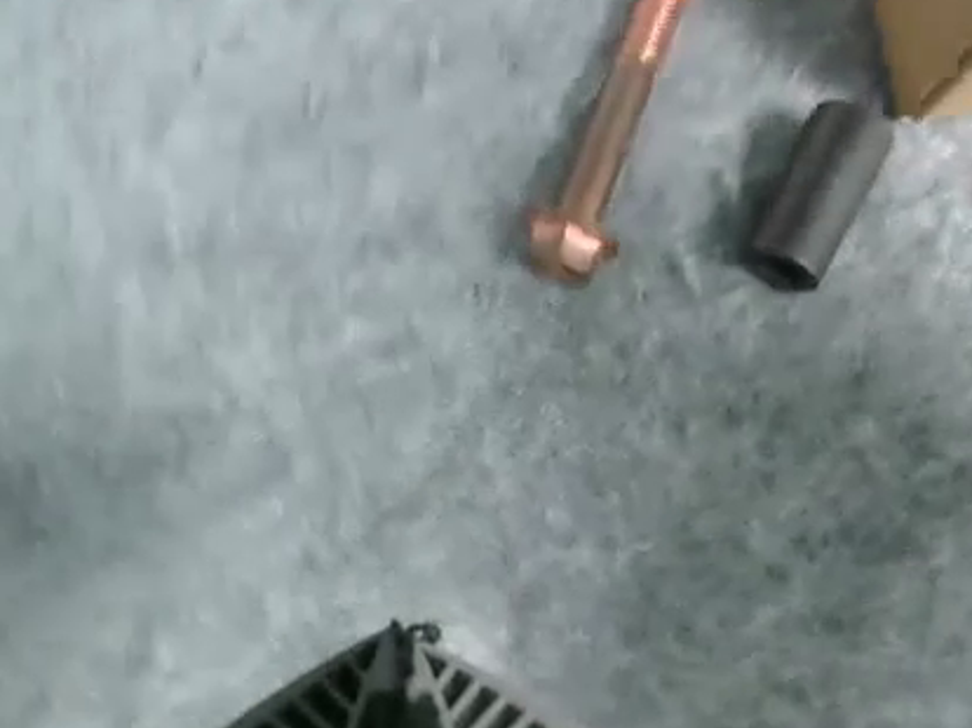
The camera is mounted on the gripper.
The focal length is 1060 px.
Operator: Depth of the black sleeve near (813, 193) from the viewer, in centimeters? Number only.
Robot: 20.5
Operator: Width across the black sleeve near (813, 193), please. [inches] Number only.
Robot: 0.6
